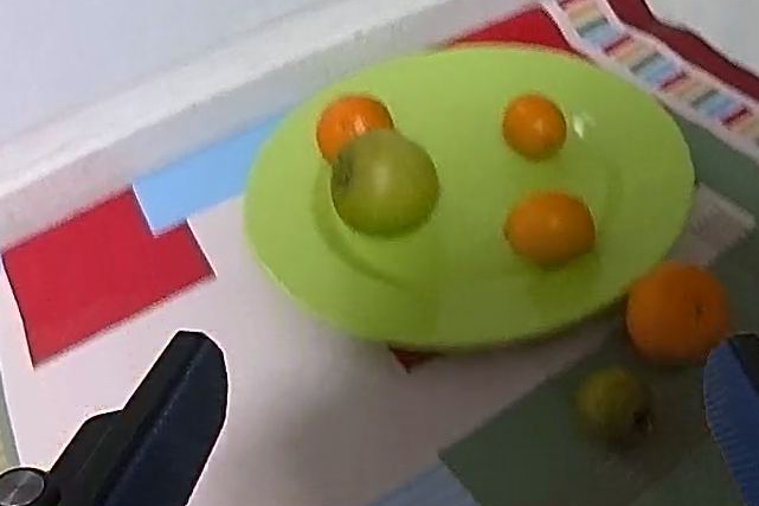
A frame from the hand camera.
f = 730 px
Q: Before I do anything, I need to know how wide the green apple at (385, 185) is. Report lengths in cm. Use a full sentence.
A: From the image, the width of the green apple at (385, 185) is estimated at 4.9 cm.
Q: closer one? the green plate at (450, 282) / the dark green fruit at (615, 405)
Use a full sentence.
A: Comparing the green plate at (450, 282) and the dark green fruit at (615, 405), the smaller distance from the camera belongs to the dark green fruit.
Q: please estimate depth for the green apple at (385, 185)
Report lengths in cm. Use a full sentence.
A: The distance between the lens and the green apple at (385, 185) is 32.1 cm.
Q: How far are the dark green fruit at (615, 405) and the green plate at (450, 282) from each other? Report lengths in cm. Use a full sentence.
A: The direct distance between the dark green fruit at (615, 405) and the green plate at (450, 282) works out to 10.1 cm.
